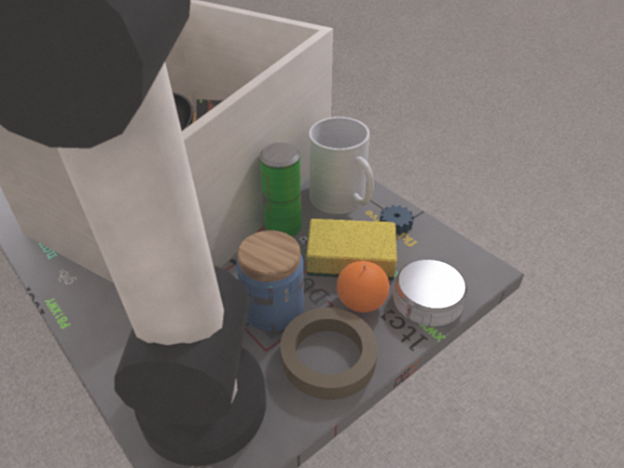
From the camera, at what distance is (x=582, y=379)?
1363 millimetres

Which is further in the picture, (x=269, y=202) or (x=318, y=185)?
(x=318, y=185)

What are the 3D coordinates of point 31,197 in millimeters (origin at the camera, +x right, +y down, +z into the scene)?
(-370, -49, 708)

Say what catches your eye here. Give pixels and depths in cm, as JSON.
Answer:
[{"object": "jar", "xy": [271, 279], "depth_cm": 60.9}, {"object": "mug", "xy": [339, 165], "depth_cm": 77.3}, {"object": "sponge", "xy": [350, 246], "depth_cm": 72.8}, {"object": "can", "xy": [281, 187], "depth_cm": 72.6}]

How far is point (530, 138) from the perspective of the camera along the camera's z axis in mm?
2112

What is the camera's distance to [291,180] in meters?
0.724

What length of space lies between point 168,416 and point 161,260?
0.618ft

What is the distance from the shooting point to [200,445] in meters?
0.531

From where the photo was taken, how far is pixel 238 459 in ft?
1.829

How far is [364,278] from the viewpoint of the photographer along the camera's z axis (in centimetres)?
66.2

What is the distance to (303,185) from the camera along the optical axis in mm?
884

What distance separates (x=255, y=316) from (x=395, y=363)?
0.171 meters

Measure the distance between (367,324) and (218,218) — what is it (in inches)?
9.00

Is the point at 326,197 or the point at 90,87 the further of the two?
the point at 326,197

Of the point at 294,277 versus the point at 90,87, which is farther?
the point at 294,277

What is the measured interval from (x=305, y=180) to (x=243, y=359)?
36.9 cm

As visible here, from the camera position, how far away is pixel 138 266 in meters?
0.393

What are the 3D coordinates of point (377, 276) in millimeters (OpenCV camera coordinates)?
(77, 50, 667)
